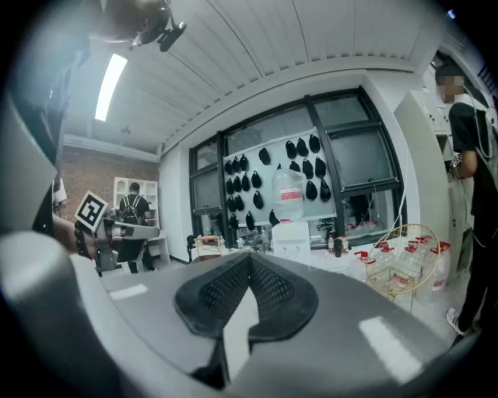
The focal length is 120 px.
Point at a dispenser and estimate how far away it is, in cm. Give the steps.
Pixel: (292, 237)
Endpoints: (271, 243), (310, 243)
Apparent span = 310 - 271 = 39 px
Real span ≈ 30.6 cm
Depth = focal length · real span / apparent span = 120 · 30.6 / 39 = 94.2 cm
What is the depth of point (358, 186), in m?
1.102
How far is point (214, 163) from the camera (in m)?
2.029
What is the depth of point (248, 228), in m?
1.731
